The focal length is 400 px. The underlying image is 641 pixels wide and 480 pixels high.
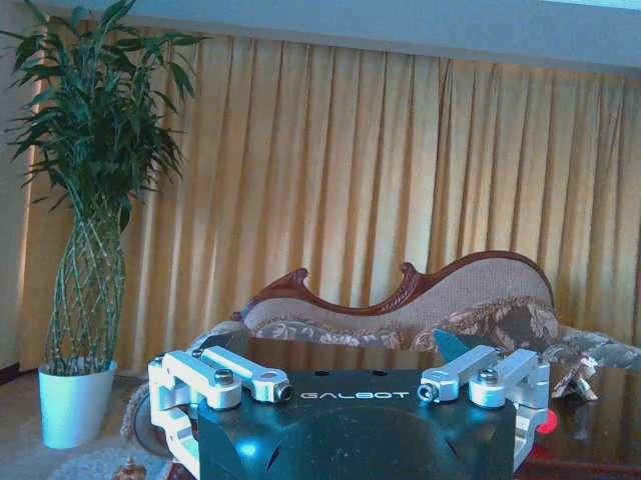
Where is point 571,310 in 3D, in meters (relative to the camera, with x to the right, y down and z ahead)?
(1.734, 0.465, 2.711)

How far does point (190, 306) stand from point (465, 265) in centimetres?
174.8

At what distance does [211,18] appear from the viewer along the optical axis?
2337 millimetres

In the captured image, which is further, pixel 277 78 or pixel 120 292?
pixel 277 78

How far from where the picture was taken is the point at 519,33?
2.165 m

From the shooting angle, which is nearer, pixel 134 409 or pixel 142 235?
pixel 134 409

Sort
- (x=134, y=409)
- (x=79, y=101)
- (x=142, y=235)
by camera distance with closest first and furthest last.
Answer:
(x=134, y=409)
(x=79, y=101)
(x=142, y=235)

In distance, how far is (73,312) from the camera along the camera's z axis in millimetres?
1936

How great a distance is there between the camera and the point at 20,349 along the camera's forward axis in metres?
2.529

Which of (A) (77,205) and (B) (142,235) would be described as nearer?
(A) (77,205)

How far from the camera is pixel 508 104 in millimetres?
2701

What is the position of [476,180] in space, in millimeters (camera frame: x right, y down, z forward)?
(1061, -436, 2697)

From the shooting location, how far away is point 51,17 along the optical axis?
7.980ft

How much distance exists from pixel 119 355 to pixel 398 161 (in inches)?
88.87

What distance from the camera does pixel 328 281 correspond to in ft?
8.646

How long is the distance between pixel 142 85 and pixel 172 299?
51.54 inches

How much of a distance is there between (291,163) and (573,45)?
5.857 feet

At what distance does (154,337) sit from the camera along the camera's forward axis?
2.597 m

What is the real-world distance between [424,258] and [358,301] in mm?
523

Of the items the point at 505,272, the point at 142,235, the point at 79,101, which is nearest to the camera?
the point at 79,101

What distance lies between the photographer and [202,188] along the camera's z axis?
2607 mm

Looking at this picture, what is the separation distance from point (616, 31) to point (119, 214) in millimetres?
2800

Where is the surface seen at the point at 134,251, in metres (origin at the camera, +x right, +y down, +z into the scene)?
(-1.233, 0.051, 2.582)
